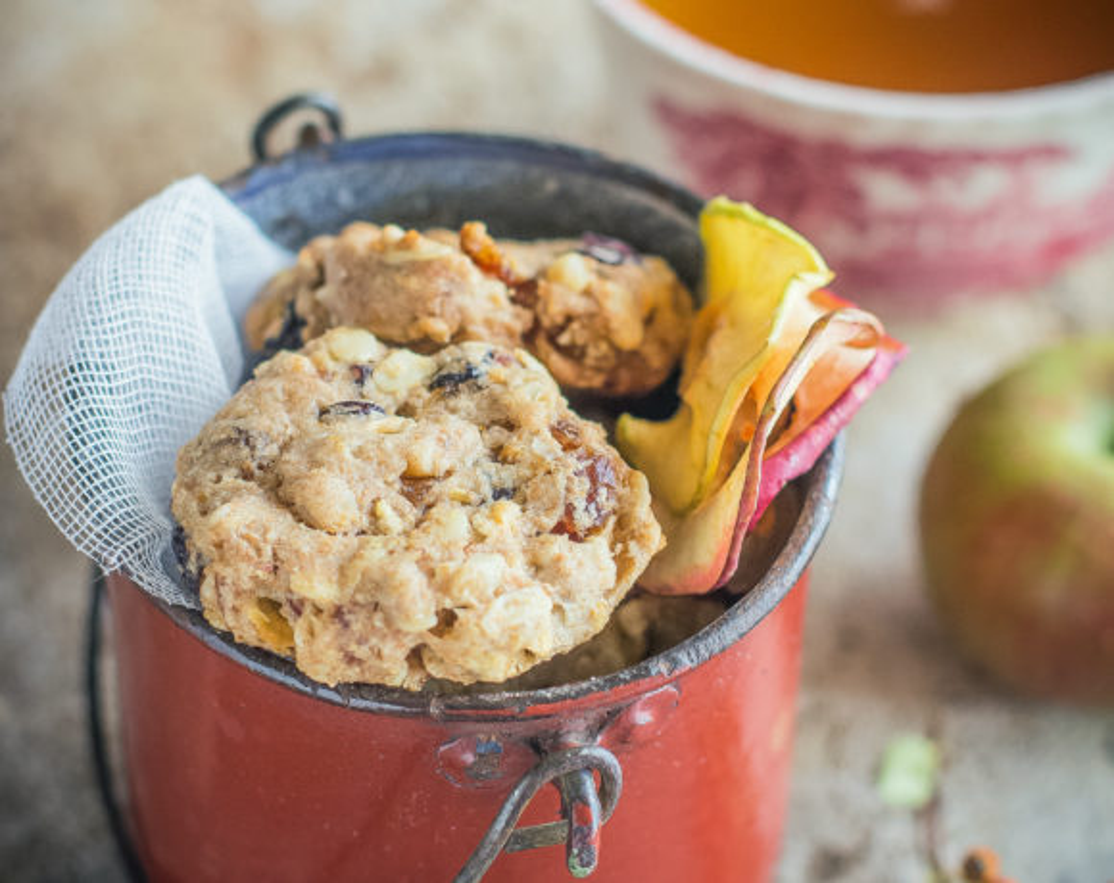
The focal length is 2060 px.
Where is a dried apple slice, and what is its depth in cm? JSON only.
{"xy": [751, 394], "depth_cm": 28.3}
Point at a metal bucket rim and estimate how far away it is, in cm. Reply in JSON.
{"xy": [563, 692], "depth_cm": 25.9}
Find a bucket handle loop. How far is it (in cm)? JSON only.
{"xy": [306, 131], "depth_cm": 33.2}
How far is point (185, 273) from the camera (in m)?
0.303
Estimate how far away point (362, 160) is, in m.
0.327
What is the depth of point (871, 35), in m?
0.455
